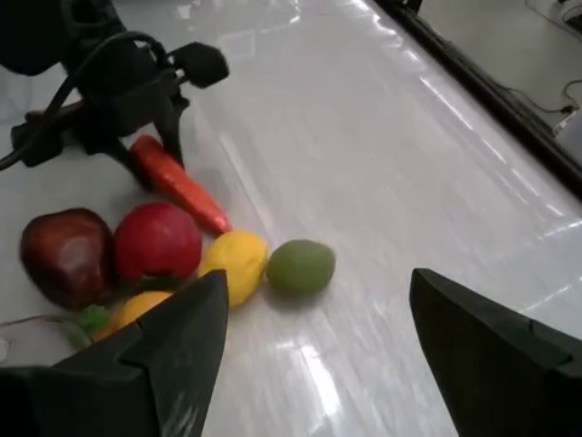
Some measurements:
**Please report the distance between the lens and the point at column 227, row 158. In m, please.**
0.43

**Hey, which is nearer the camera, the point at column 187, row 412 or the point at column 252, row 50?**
point at column 187, row 412

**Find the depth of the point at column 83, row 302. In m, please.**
0.29

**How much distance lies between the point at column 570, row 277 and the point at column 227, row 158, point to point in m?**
0.36

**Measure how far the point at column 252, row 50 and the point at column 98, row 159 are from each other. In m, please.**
0.27

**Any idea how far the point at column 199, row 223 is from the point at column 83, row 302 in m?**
0.11

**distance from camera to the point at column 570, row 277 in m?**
0.37

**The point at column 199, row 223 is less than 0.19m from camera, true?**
No

